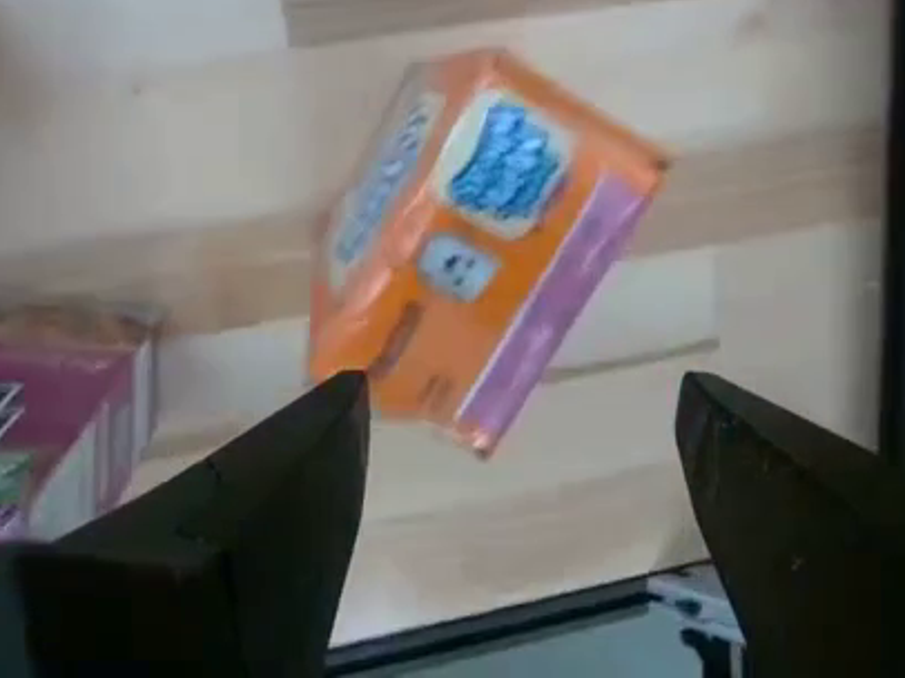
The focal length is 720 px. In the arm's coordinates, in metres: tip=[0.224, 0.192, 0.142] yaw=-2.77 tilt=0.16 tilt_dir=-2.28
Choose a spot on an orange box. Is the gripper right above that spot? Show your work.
Orange box: at (475, 233)
Where the gripper would land: (492, 338)
Gap right in the image ~ -0.002 m
Gap up in the image ~ 0.019 m
Image right, in the arm's axes = (cos(yaw), sin(yaw)) = (cos(-2.77), sin(-2.77)) = (-0.932, -0.363)
Image up, in the arm's axes = (-sin(yaw), cos(yaw)) = (0.363, -0.932)
Move = gap right * image right + gap up * image up = -0.002 * (-0.932, -0.363) + 0.019 * (0.363, -0.932) = (0.009, -0.017) m
New position = tip + move = (0.224, 0.192) + (0.009, -0.017) = (0.233, 0.175) m
Distance to move = sqrt(0.009**2 + (-0.017)**2) = 0.019 m
Lined up (within 0.02 m)? 0.019 < 0.02, so yes
